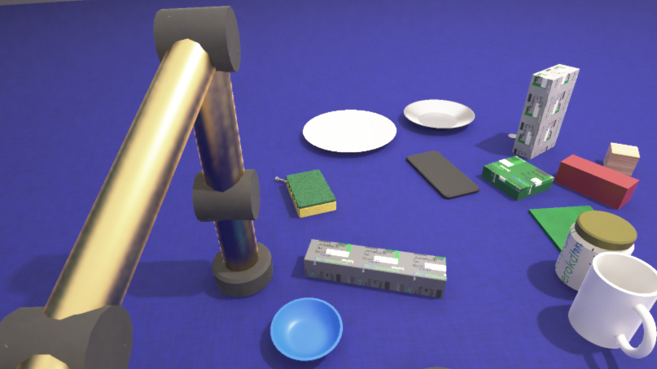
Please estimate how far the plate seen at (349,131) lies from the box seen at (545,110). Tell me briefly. Around 407 millimetres, point to point.
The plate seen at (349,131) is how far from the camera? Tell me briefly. Depth: 950 millimetres.
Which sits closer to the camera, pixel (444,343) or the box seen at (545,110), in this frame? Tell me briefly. Looks like pixel (444,343).
